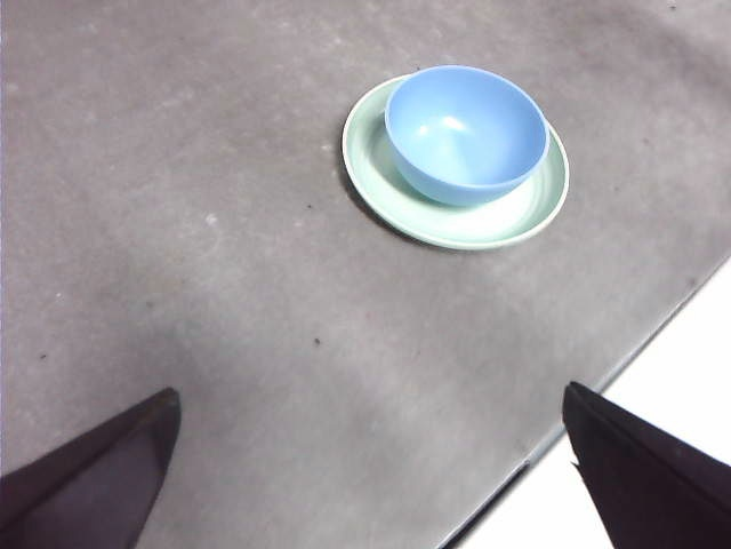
fingertip advance needed to reach the bowl seen at (465, 133) (metres): 0.40
jaw alignment to the bowl seen at (465, 133) (metres): right by 0.08, up by 0.03
the plate seen at (504, 222) side-to-side offset from the gripper axis (metres): right by 0.11
